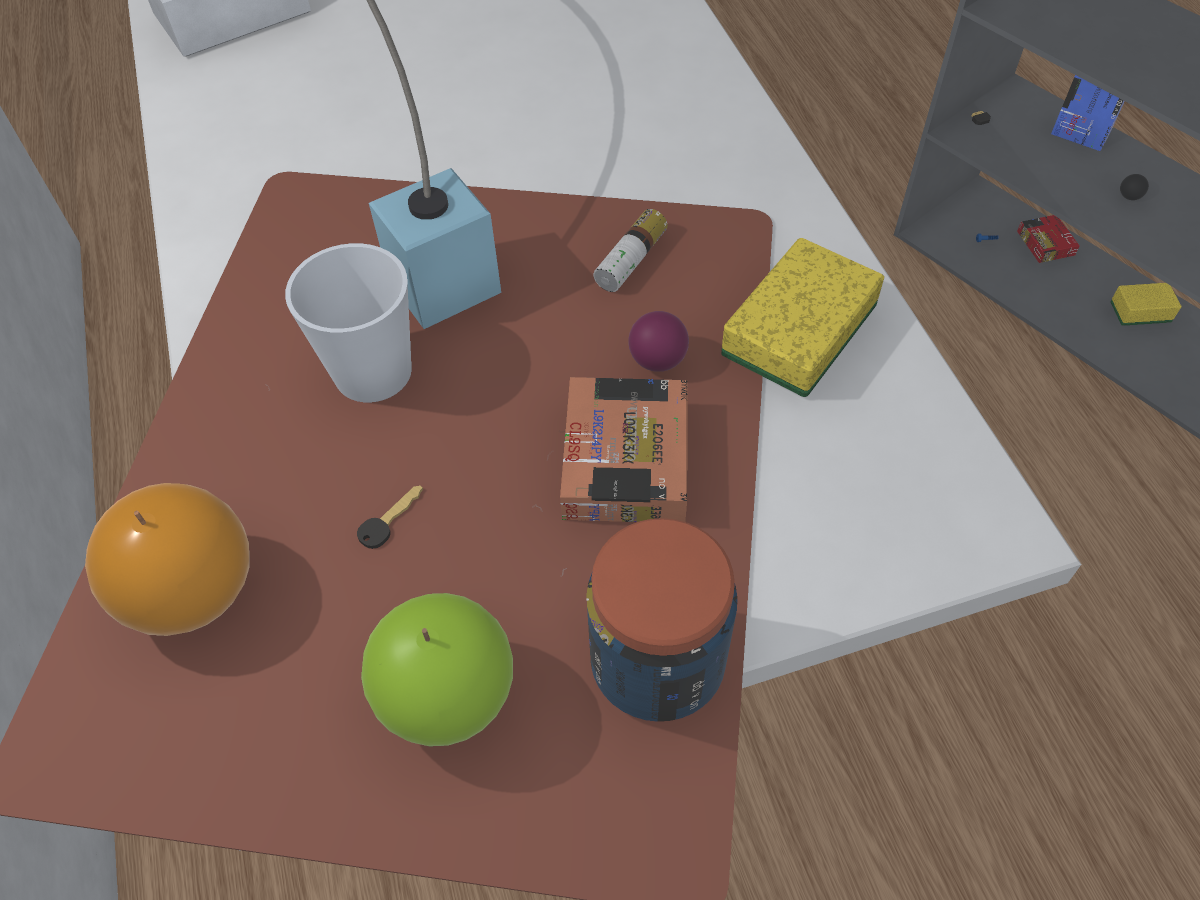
Of the spot at <805, 136> and the key @ <382, 524>, the camera is closer to the key @ <382, 524>.
A straight line from the sponge @ <801, 316> to the jar @ <660, 618> would be 277 mm long.
Of the jar @ <660, 618> and the sponge @ <801, 316>, the shallower in depth is the jar.
